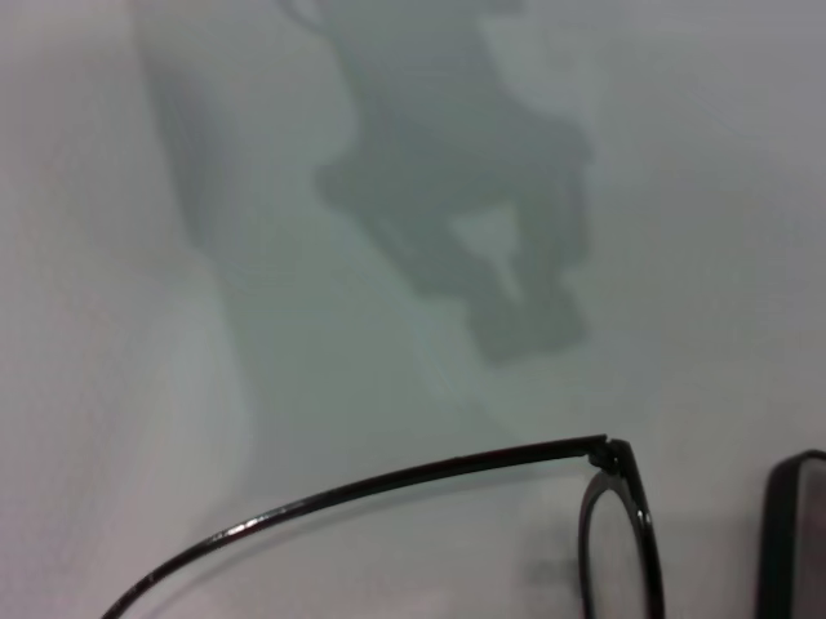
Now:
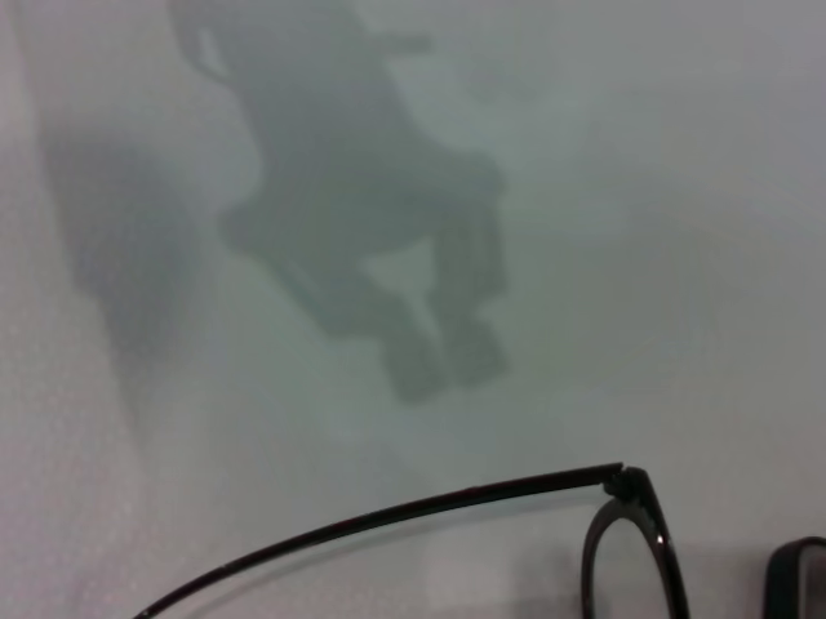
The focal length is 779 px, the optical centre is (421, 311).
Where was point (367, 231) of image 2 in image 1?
[386, 148]
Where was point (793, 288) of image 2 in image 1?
[805, 218]
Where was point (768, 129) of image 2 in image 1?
[789, 62]
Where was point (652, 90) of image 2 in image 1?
[674, 19]
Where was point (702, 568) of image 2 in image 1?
[702, 479]
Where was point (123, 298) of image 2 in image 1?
[148, 203]
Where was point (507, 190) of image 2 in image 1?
[526, 113]
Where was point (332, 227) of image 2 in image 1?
[352, 143]
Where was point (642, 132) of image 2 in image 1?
[662, 60]
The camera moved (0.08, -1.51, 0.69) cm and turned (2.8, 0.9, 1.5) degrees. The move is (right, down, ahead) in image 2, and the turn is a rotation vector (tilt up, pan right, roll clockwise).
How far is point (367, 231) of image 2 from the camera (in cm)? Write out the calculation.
Match in image 1: (386, 148)
Lens distortion: small
With the camera's turn undone = (386, 148) rotated by (-2.8, -0.9, -1.5) degrees = (370, 188)
Shift in y = 188 − 231 = -43 px
Pixels from centre = 188 − 311 = -123 px
Depth = (focal length × move down − pixels from centre × move ahead) / shift = (779 × (-1.51) − (-123) × 0.69) / (-43) = (-1176.29 − (-84.87)) / (-43) = -1091.42 / (-43) = 25.4 cm
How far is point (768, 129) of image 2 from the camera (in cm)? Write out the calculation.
Match in image 1: (789, 62)
Lens distortion: small
With the camera's turn undone = (789, 62) rotated by (-2.8, -0.9, -1.5) degrees = (763, 96)
Shift in y = 96 − 129 = -33 px
Pixels from centre = 96 − 311 = -215 px
Depth = (focal length × move down − pixels from centre × move ahead) / shift = (779 × (-1.51) − (-215) × 0.69) / (-33) = (-1176.29 − (-148.35)) / (-33) = -1027.94 / (-33) = 31.1 cm
